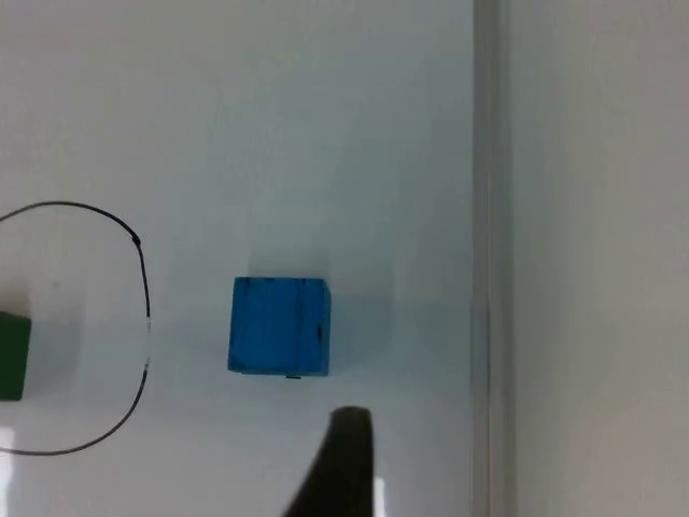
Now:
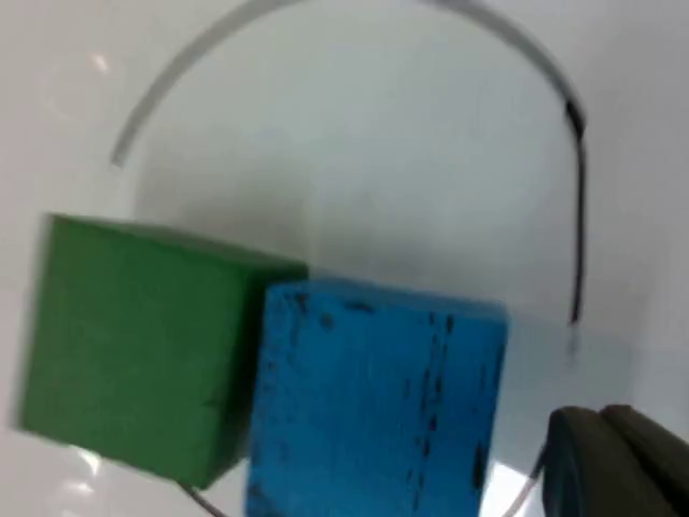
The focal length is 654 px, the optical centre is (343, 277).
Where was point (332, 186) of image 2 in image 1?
[43, 277]
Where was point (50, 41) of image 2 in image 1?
out of view
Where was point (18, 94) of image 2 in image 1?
out of view
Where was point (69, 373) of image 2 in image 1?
out of view
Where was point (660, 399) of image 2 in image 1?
[199, 340]
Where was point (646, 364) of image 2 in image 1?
[191, 327]
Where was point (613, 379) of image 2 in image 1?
[179, 337]
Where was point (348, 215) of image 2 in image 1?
[52, 289]
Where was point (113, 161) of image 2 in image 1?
out of view
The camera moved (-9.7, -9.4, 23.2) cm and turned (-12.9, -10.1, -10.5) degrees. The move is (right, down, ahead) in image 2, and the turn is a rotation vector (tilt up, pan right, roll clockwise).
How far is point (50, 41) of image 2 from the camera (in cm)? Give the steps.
In image 1: out of view, so can't triangulate
Depth ~ 21.1 cm
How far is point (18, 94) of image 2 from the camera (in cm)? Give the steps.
In image 1: out of view, so can't triangulate
Depth ~ 21.5 cm
